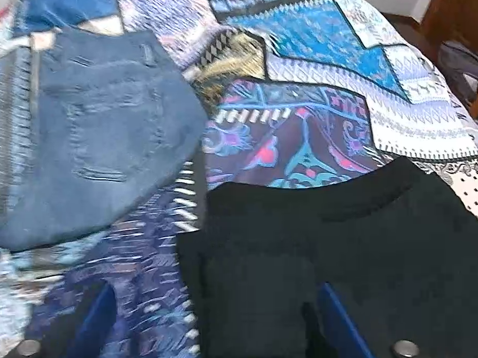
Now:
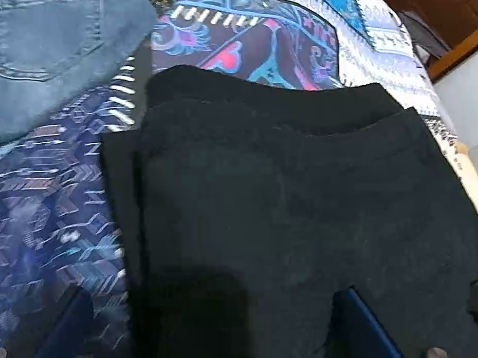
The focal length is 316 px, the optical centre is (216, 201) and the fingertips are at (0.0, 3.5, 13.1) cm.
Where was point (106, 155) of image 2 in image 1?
[180, 250]
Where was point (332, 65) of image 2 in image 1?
[365, 134]
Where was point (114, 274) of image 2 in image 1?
[185, 333]
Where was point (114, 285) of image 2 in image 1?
[185, 341]
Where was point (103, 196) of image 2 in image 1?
[176, 276]
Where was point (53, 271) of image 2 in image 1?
[139, 333]
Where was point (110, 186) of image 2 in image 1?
[182, 271]
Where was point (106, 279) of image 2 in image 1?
[179, 337]
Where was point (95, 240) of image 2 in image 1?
[170, 309]
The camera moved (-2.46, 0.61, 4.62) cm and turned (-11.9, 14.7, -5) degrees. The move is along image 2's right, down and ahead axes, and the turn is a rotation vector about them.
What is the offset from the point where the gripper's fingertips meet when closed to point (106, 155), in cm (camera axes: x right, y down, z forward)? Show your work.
Same point in image 1: (180, 250)
Lens distortion: too large to triangulate
Depth ~ 13.4 cm
Right of the camera ~ -4.9 cm
Down from the camera ~ -2.0 cm
From the fingertips = (right, down, depth) - fingertips = (-4.9, -2.0, 13.4) - (0.0, 3.5, 13.1) = (-4.9, -5.5, 0.3) cm
Between the fingers? no
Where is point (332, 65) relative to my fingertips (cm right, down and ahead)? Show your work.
Same point in image 1: (365, 134)
Lens distortion: too large to triangulate
Depth ~ 27.5 cm
Right of the camera ~ 11.3 cm
Down from the camera ~ -13.3 cm
From the fingertips = (right, down, depth) - fingertips = (11.3, -13.3, 27.5) - (0.0, 3.5, 13.1) = (11.3, -16.8, 14.4) cm
Between the fingers? no
